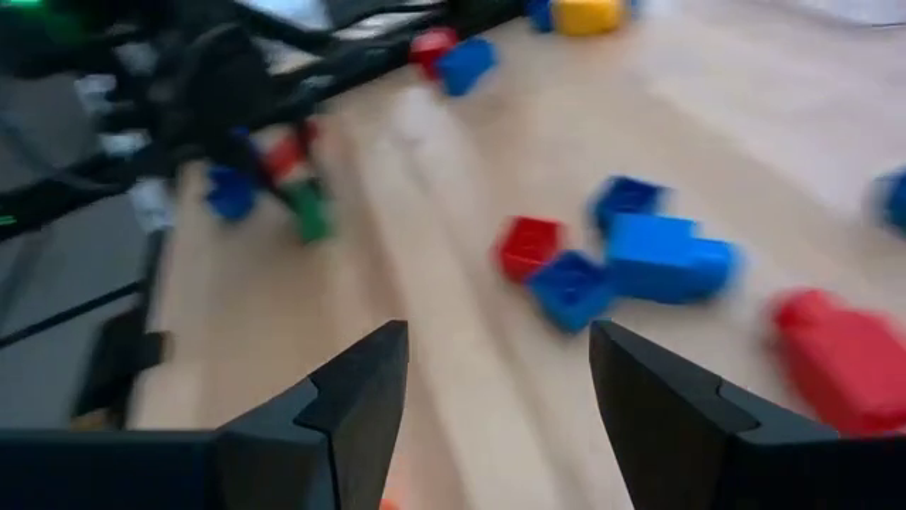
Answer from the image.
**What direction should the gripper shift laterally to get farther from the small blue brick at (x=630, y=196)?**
left

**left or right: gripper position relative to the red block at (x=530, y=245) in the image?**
left

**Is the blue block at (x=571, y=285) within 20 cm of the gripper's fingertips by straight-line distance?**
yes

